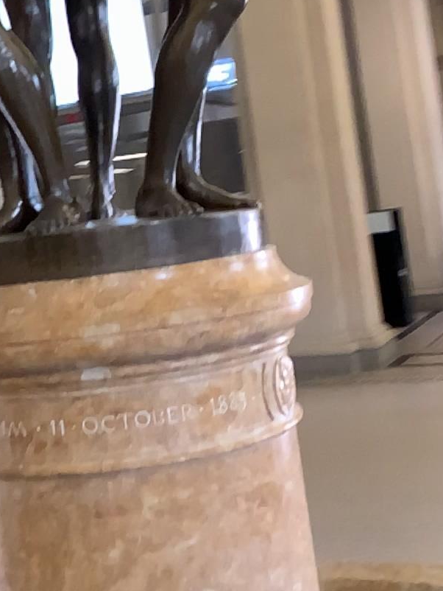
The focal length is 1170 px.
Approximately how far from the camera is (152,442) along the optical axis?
1.41m

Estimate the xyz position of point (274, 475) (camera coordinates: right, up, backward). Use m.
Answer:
(0.06, -0.22, -1.50)

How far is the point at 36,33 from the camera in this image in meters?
1.59

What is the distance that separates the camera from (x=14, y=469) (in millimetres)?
1443

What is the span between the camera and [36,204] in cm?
147

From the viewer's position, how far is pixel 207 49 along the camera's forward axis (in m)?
1.46

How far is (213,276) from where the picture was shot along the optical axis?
1413mm

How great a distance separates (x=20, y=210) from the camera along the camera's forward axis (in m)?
1.47

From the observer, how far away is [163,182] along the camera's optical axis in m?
1.51

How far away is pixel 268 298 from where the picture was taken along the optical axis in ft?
4.79
